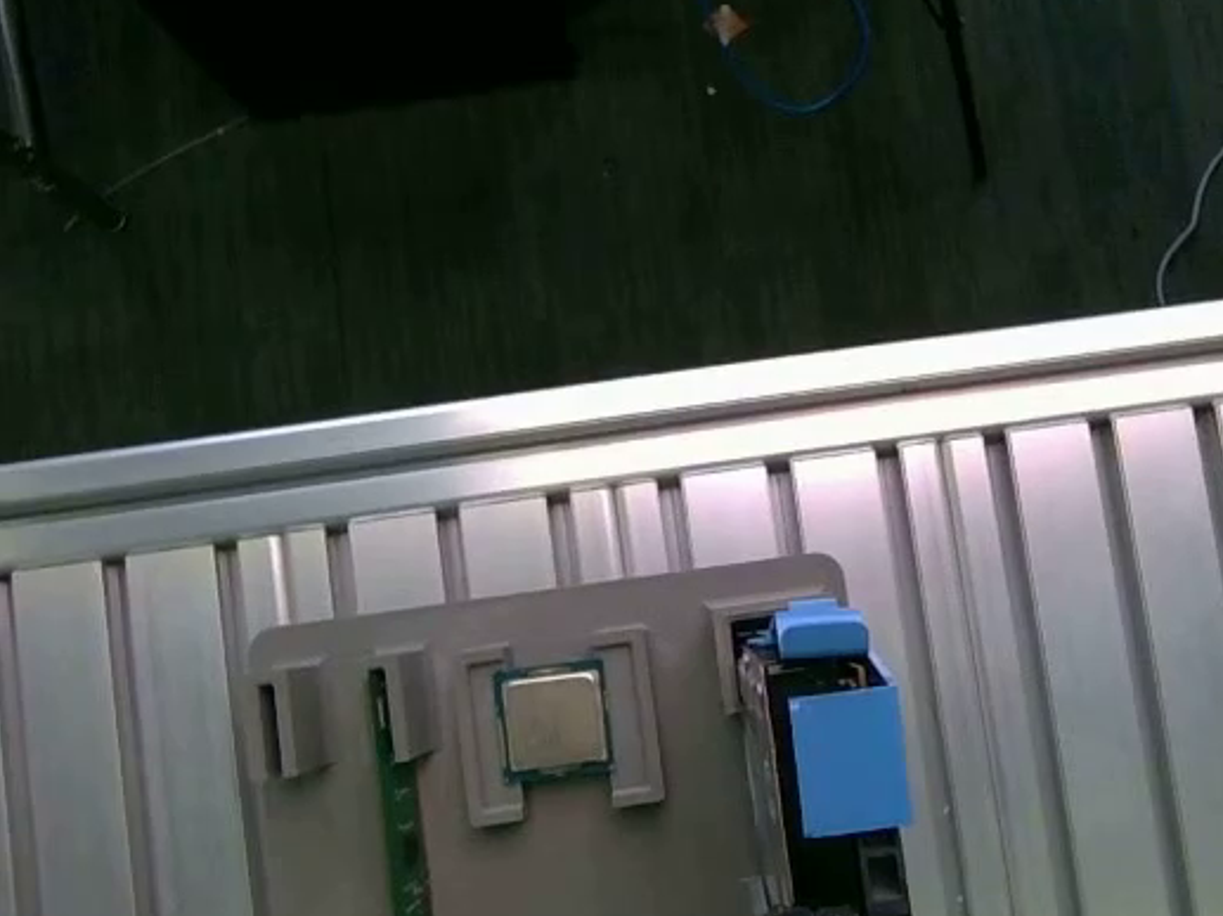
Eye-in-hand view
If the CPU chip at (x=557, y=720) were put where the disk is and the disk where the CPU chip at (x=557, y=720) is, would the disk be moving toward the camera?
No.
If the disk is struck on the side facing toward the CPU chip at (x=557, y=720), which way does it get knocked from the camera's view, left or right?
Right.
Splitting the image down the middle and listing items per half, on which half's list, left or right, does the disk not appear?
Left.
